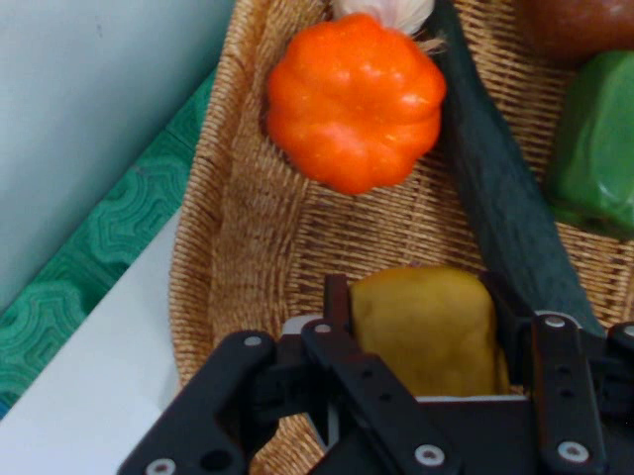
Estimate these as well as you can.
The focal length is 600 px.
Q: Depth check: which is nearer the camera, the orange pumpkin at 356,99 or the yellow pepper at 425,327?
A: The closer one is the yellow pepper.
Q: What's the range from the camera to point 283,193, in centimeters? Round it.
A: 32 centimeters, roughly.
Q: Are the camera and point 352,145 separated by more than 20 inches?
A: no
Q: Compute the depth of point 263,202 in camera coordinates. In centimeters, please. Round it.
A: About 32 centimeters from the camera.
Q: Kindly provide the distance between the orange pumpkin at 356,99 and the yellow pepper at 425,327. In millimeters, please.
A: About 143 millimeters, straight-line.
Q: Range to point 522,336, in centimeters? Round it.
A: 16 centimeters from the camera.
